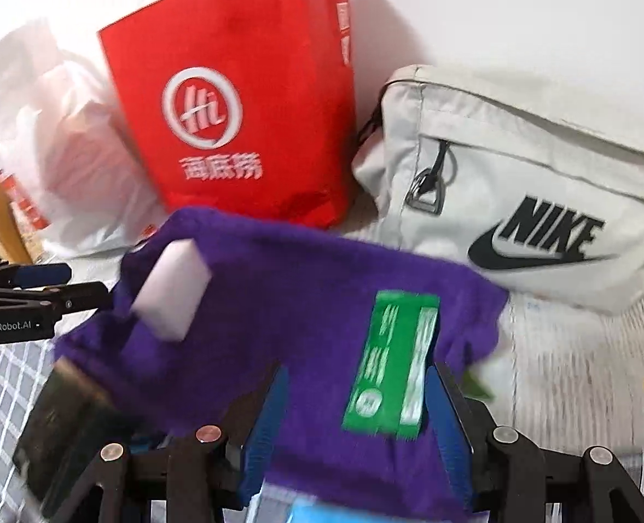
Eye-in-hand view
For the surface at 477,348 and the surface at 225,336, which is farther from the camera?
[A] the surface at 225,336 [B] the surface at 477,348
[A]
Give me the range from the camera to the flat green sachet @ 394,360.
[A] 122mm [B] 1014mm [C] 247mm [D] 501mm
[C]
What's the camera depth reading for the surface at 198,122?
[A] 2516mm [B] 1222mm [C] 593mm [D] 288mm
[D]
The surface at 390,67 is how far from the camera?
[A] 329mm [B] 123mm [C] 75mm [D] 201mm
[A]
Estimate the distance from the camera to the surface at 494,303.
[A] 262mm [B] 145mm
[A]
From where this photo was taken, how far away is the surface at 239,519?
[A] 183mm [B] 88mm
[A]
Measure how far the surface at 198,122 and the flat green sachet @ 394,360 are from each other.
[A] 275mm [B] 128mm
[A]
